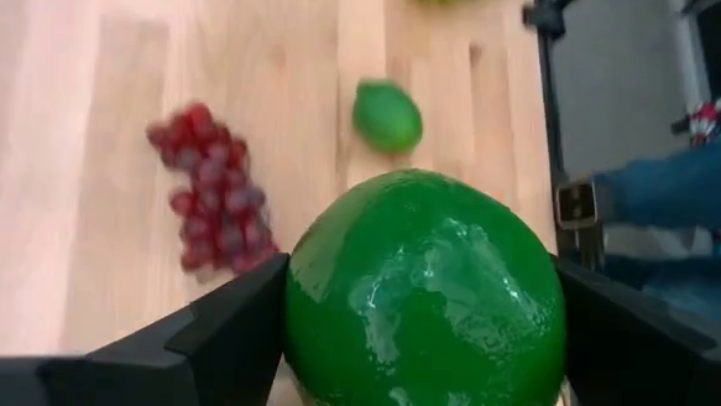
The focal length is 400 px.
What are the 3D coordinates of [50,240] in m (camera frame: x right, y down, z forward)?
(-0.212, 0.026, 0.279)

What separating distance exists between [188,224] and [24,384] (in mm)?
258

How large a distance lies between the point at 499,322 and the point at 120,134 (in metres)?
0.318

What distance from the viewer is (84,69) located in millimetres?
303

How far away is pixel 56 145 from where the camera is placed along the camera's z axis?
29.0cm

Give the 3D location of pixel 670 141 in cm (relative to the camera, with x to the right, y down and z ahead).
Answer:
(130.7, -25.8, 161.9)

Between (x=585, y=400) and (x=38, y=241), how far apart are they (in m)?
0.330

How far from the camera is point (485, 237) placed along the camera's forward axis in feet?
0.250

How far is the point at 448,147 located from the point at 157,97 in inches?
9.99

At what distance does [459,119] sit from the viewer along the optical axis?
0.393 metres

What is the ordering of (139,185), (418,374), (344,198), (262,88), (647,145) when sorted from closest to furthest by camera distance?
1. (418,374)
2. (344,198)
3. (139,185)
4. (262,88)
5. (647,145)

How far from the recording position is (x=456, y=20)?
413 millimetres

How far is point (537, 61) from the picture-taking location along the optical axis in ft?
1.436

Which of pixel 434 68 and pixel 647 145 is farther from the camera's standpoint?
pixel 647 145

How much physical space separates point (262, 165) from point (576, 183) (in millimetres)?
295

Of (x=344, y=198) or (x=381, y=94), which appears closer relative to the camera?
(x=344, y=198)

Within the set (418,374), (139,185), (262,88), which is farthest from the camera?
(262,88)

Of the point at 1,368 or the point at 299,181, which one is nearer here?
the point at 1,368

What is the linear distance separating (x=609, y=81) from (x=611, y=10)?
34.2 cm

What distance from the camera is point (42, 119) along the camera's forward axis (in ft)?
0.951

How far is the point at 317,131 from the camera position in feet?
1.142

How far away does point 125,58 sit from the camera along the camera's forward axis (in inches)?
12.31

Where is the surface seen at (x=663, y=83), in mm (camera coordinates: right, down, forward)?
(1314, -518, 1668)
